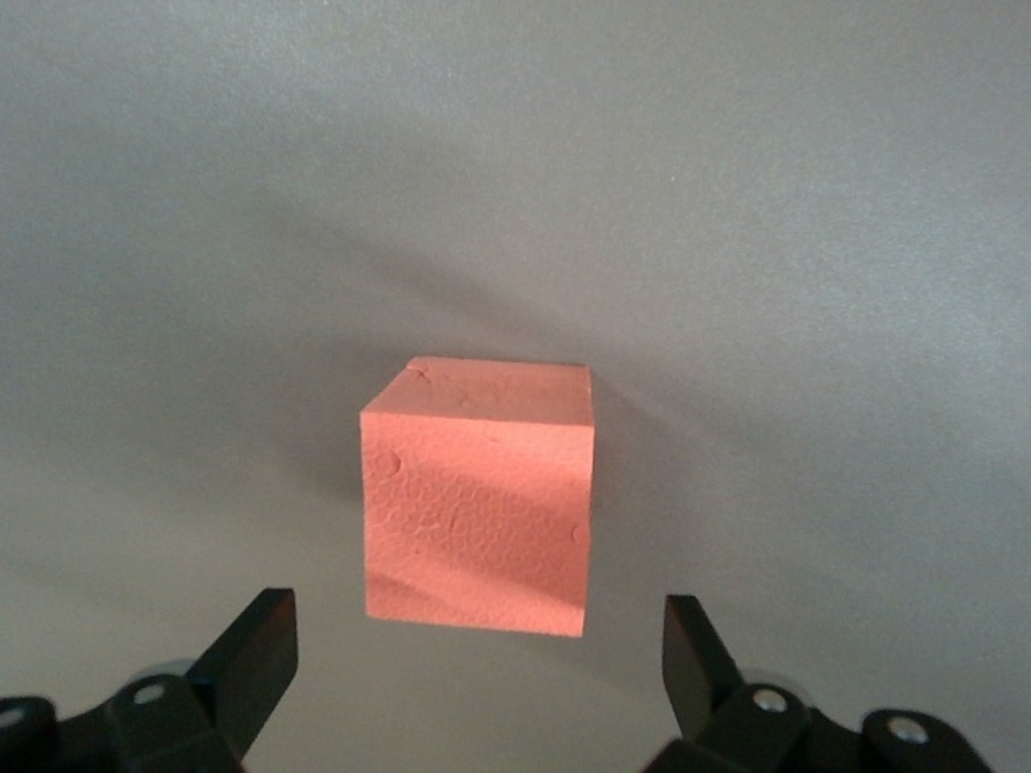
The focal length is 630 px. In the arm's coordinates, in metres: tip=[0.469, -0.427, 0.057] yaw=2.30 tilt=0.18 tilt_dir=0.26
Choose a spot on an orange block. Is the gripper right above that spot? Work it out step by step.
Orange block: pixel (479, 496)
Going straight down, the gripper lands at: (481, 629)
Error right in the image ≈ 0.002 m
Error up in the image ≈ 0.038 m
Image right, in the arm's axes = (cos(yaw), sin(yaw)) = (cos(2.30), sin(2.30)) = (-0.666, 0.746)
Image up, in the arm's axes = (-sin(yaw), cos(yaw)) = (-0.746, -0.666)
Move = error right × image right + error up × image up = 0.002 × (-0.666, 0.746) + 0.038 × (-0.746, -0.666) = (-0.030, -0.024) m
New position = tip + move = (0.469, -0.427) + (-0.030, -0.024) = (0.439, -0.451) m
Distance to move = √((-0.030)² + (-0.024)²) = 0.038 m
Lined up (within 0.02 m)? 0.038 ≥ 0.02, so no
